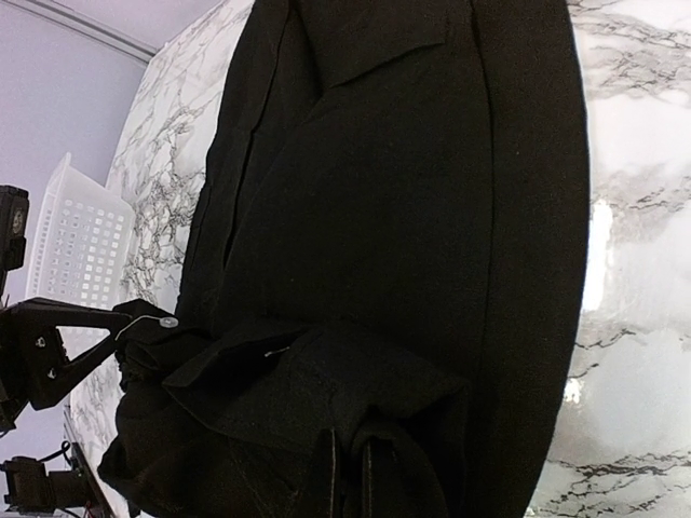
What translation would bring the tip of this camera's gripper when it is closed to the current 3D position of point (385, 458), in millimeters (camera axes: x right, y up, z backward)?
(10, 7, 20)

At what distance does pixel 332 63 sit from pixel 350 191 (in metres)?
0.101

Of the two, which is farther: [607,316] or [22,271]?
[22,271]

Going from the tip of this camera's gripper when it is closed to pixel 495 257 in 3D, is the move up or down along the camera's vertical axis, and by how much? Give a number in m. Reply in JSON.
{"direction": "up", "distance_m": 0.051}

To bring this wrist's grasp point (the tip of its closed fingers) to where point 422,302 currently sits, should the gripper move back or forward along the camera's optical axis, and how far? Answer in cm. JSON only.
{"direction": "forward", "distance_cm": 5.1}

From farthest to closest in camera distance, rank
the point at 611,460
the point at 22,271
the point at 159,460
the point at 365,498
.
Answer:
1. the point at 22,271
2. the point at 159,460
3. the point at 611,460
4. the point at 365,498

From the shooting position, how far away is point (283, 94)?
0.729 feet

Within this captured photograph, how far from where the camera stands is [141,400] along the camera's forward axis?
157mm

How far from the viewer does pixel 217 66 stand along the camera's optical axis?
347mm

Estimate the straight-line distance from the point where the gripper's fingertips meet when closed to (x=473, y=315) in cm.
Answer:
7.0

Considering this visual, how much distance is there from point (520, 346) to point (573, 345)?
2.0 cm

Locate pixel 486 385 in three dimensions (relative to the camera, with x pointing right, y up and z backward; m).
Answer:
(0.054, -0.047, -0.123)

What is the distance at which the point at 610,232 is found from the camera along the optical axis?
0.359 ft

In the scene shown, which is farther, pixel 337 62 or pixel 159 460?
pixel 337 62

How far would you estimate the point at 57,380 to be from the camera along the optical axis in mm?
178

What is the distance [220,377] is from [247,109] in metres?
0.186

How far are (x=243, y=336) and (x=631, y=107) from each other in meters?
0.193

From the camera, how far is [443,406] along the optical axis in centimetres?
9.6

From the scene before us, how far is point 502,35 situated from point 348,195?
4.05 inches

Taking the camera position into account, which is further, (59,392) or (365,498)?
(59,392)

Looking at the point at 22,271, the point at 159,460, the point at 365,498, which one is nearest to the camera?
the point at 365,498

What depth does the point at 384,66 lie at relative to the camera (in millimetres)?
168

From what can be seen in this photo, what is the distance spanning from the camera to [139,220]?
1.281 feet

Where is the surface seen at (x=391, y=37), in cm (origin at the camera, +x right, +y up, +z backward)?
(2.8, 11.1, -16.6)

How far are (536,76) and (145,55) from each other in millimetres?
748

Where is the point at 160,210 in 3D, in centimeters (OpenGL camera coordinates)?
(-18.1, 4.7, -35.2)

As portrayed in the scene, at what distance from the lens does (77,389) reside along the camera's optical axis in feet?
1.628
